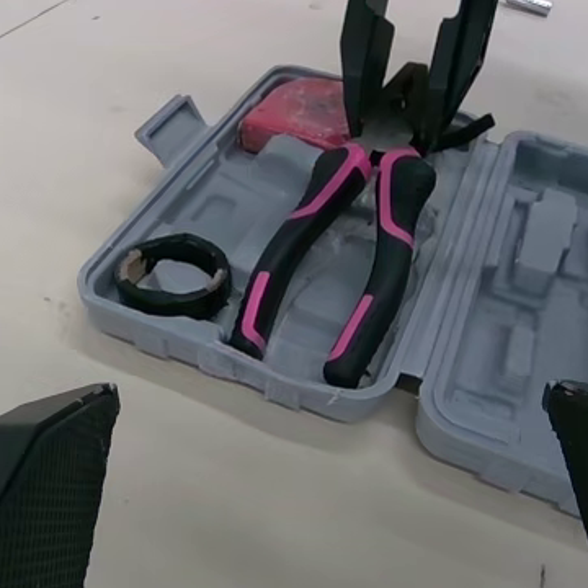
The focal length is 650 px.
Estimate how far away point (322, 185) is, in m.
0.251
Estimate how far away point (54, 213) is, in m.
0.286
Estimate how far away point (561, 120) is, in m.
0.377
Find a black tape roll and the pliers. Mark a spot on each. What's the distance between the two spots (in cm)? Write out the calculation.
Black tape roll: at (190, 250), depth ≈ 25.2 cm
Pliers: at (342, 173), depth ≈ 25.1 cm
Gap across the image ≈ 6.6 cm
Depth gap = 25.2 - 25.1 = 0.1 cm
Distance = √(gap across the image² + depth gap²) = √(6.6² + 0.1²) = 6.6 cm
